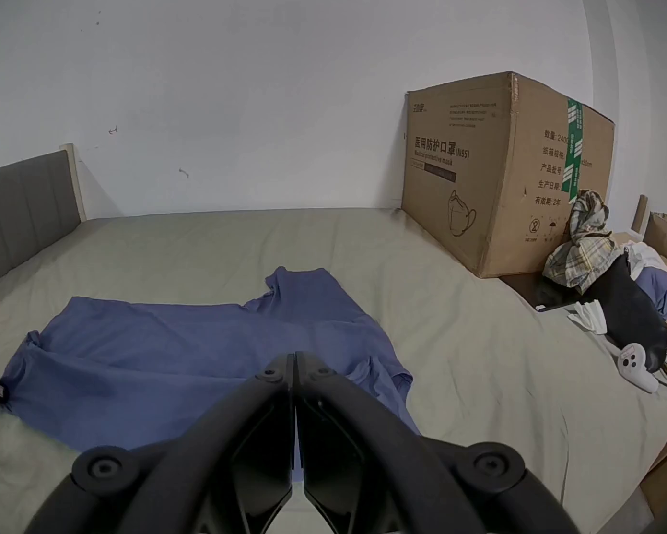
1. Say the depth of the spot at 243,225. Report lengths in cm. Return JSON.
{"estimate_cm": 88.3}
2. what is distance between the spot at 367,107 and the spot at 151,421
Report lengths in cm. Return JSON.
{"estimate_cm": 113.5}
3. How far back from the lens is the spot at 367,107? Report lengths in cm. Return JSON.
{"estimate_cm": 94.8}
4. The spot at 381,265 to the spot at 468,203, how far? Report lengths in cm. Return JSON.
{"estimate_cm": 29.7}
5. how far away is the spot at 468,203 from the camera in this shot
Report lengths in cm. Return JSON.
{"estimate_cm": 67.5}
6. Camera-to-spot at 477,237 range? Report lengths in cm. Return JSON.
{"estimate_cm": 64.6}
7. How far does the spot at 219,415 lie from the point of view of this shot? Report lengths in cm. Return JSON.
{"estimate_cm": 6.5}
